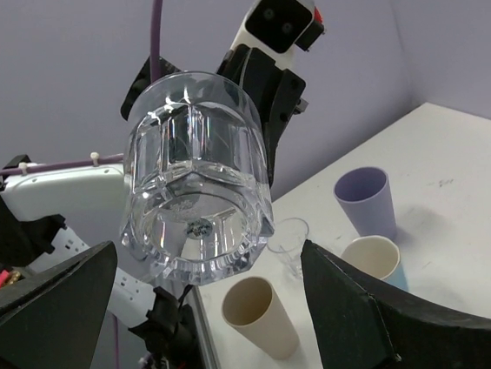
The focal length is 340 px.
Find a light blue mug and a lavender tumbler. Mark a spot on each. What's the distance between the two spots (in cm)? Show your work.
Light blue mug: pixel (374, 254), depth ~ 49.8 cm
Lavender tumbler: pixel (362, 191), depth ~ 60.5 cm
Difference in the image plane ~ 10.2 cm
Depth difference = 60.5 - 49.8 = 10.7 cm
Straight-line distance = sqrt(difference in the image plane**2 + depth difference**2) = sqrt(10.2**2 + 10.7**2) = 14.8 cm
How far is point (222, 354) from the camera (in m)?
0.616
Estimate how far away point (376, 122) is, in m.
0.883
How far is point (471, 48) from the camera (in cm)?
63.5
